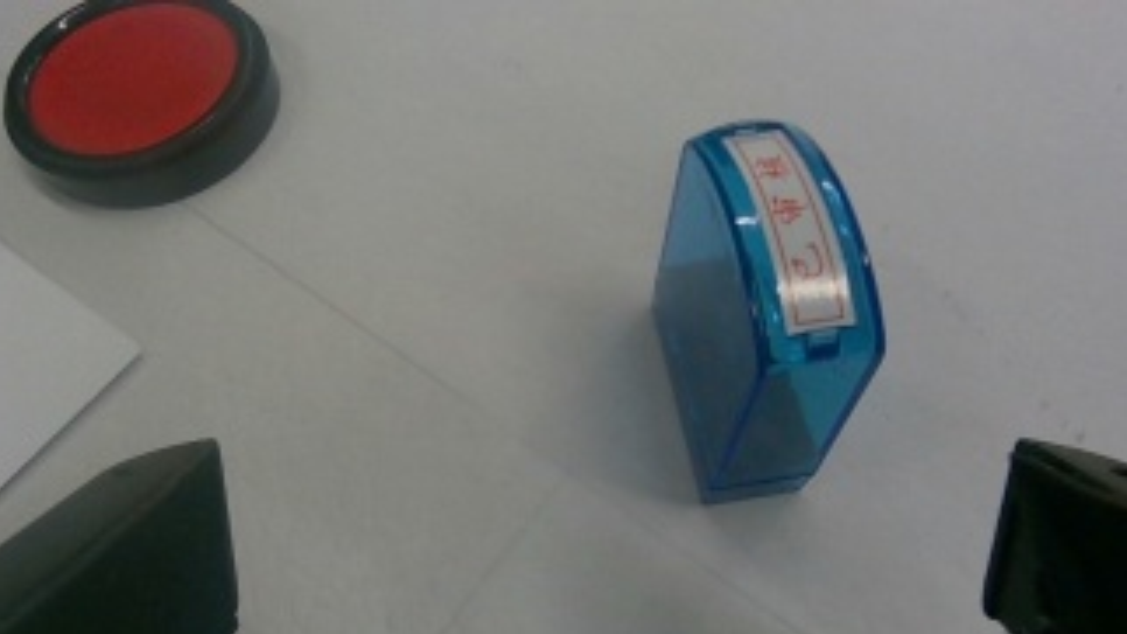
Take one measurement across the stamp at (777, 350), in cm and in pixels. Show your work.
Real size ≈ 6.7 cm
Endpoints: (719, 126), (811, 479)
Apparent size = √((811 - 719)² + (479 - 126)²) = 365 px
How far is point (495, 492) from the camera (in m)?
0.16
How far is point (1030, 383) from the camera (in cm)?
16.4
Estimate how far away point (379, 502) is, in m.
0.16
